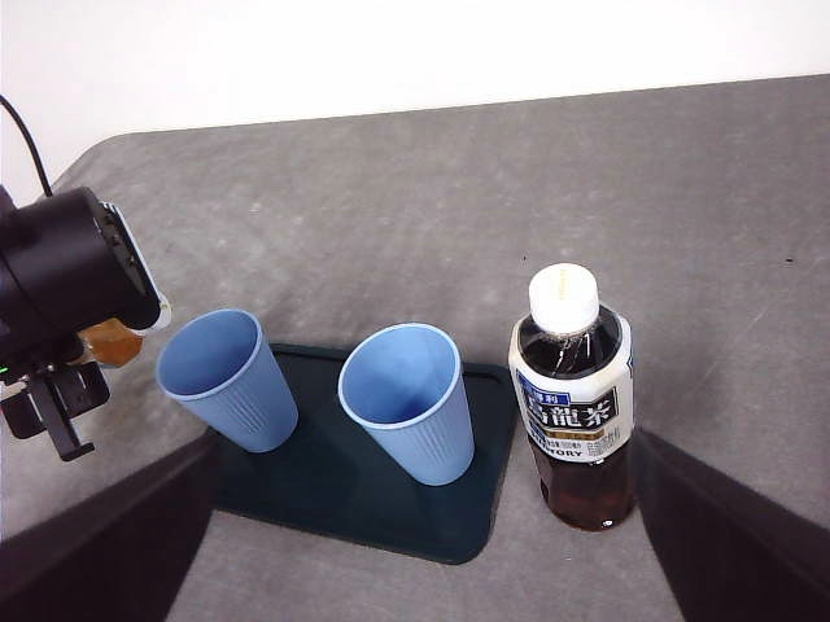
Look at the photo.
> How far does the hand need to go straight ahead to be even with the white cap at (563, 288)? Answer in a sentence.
Only counting the approach direction, the white cap at (563, 288) is forward of the fingertip plane by 5.7 in.
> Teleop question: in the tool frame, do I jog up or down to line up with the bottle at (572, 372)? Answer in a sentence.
To aim directly at the bottle at (572, 372), the end effector must shift, in its own frame, down.
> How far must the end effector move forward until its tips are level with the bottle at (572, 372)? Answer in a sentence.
Only counting the approach direction, the bottle at (572, 372) is forward of the fingertip plane by 5.5 in.
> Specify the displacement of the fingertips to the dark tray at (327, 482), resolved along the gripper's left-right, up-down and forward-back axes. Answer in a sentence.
To touch the dark tray at (327, 482), the robot must shift its gripper 3.0 in to the left, 8.6 in down and 10.6 in forward.
